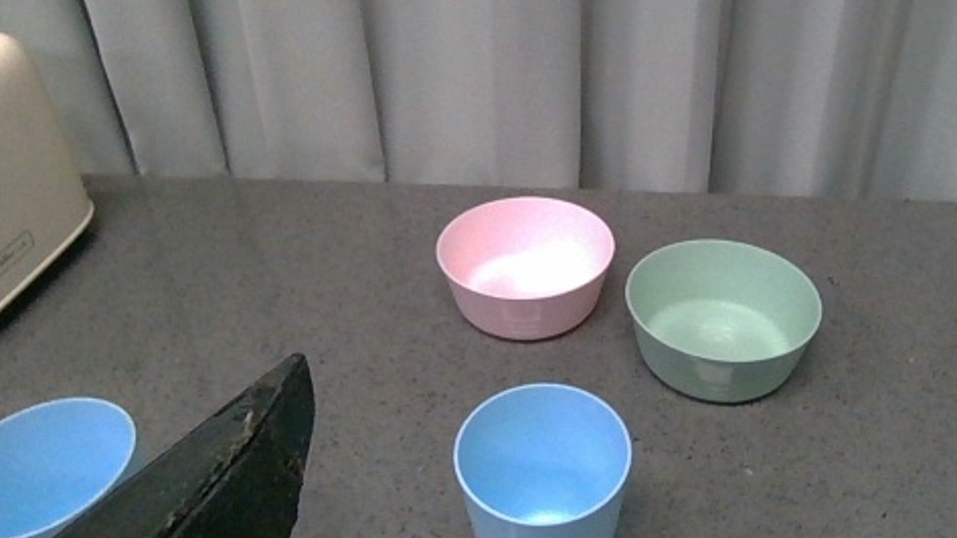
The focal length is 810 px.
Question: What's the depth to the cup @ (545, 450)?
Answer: 40.0cm.

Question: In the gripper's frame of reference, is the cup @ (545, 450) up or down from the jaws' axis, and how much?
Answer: 24.0cm down.

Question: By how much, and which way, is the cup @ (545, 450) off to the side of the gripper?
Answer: 1.7cm to the left.

